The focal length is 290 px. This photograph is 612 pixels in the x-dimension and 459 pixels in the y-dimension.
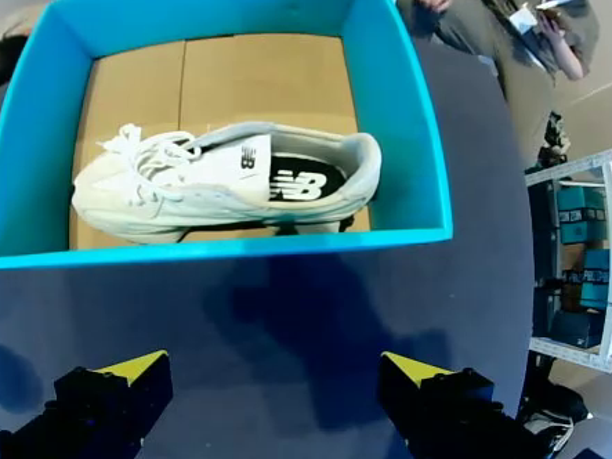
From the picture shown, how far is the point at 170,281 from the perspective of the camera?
0.925 ft

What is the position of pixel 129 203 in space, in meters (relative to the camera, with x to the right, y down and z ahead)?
(-0.145, -0.024, 0.209)

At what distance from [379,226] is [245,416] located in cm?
26.2

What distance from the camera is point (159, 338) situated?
272 millimetres

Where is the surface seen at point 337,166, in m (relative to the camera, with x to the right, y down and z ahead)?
(0.031, -0.060, 0.272)

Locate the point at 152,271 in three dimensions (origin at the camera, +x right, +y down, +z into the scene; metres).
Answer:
(-0.164, 0.044, 0.279)

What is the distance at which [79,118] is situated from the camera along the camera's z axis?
0.273 metres

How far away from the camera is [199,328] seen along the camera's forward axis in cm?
28.2

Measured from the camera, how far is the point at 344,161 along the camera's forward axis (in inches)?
9.98

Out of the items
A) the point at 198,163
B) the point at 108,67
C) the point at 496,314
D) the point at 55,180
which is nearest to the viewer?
the point at 198,163

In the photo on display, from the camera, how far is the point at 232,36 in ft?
1.048

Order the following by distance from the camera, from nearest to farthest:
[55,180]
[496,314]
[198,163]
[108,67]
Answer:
[198,163]
[55,180]
[108,67]
[496,314]

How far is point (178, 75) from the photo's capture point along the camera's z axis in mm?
302

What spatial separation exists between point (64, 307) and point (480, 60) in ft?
2.513

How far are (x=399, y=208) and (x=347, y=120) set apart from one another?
0.456ft

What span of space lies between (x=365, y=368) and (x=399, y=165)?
227 millimetres

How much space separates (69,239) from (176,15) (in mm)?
302

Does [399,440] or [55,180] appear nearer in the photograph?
[55,180]

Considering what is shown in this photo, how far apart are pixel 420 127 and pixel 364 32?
0.160m

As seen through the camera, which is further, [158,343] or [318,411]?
[318,411]

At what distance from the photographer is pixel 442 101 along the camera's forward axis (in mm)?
371

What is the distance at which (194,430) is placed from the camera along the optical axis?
10.43 inches

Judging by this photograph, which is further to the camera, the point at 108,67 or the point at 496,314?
the point at 496,314
